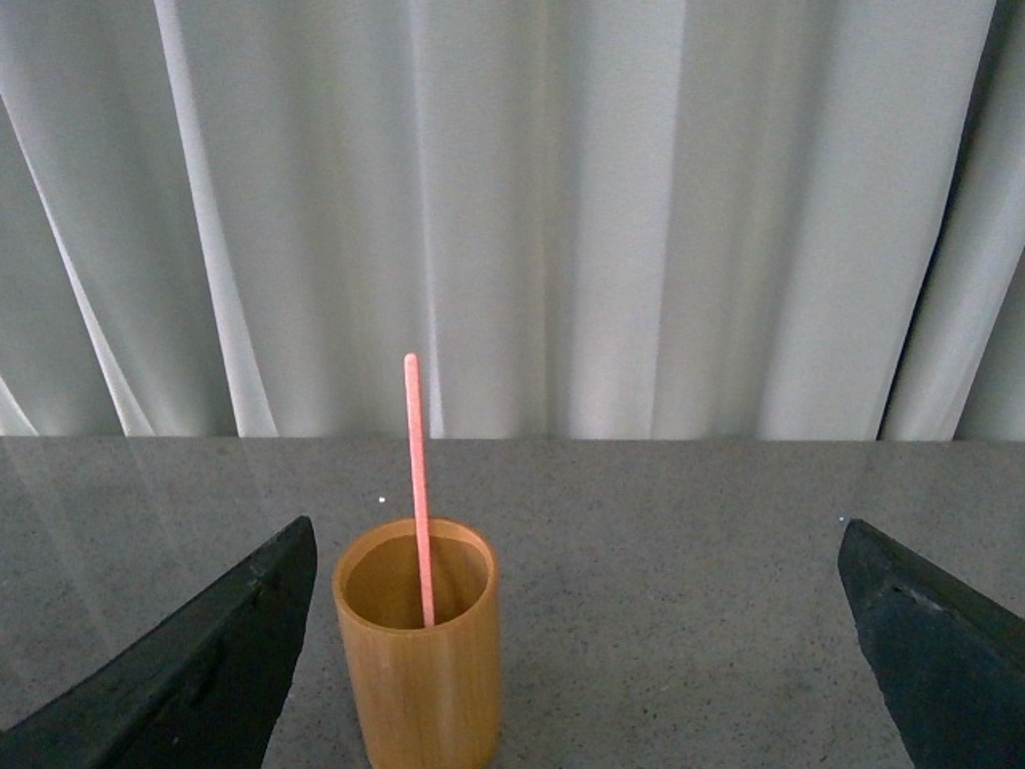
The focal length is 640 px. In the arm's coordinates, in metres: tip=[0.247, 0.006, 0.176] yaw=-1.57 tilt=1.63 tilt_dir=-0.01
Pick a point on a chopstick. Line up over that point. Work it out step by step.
Chopstick: at (418, 481)
Where the gripper would land: below the image
Error right in the image ≈ -0.062 m
Error up in the image ≈ 0.204 m
Image right, in the arm's axes = (cos(yaw), sin(yaw)) = (cos(-1.57), sin(-1.57)) = (0.001, -1.000)
Image up, in the arm's axes = (-sin(yaw), cos(yaw)) = (1.000, 0.001)
Move = error right × image right + error up × image up = -0.062 × (0.001, -1.000) + 0.204 × (1.000, 0.001) = (0.204, 0.062) m
Target = tip + move = (0.247, 0.006) + (0.204, 0.062) = (0.451, 0.068) m
Distance to move = √(0.204² + 0.062²) = 0.213 m
Lined up before moving (within 0.02 m)? 0.213 ≥ 0.02, so no
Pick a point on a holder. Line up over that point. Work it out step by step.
Holder: at (418, 673)
Where the gripper would land: below the image
Error right in the image ≈ -0.057 m
Error up in the image ≈ 0.124 m
Image right, in the arm's axes = (cos(yaw), sin(yaw)) = (cos(-1.57), sin(-1.57)) = (0.001, -1.000)
Image up, in the arm's axes = (-sin(yaw), cos(yaw)) = (1.000, 0.001)
Move = error right × image right + error up × image up = -0.057 × (0.001, -1.000) + 0.124 × (1.000, 0.001) = (0.124, 0.057) m
Target = tip + move = (0.247, 0.006) + (0.124, 0.057) = (0.371, 0.063) m
Distance to move = √(0.124² + 0.057²) = 0.136 m
Lined up before moving (within 0.02 m)? 0.136 ≥ 0.02, so no
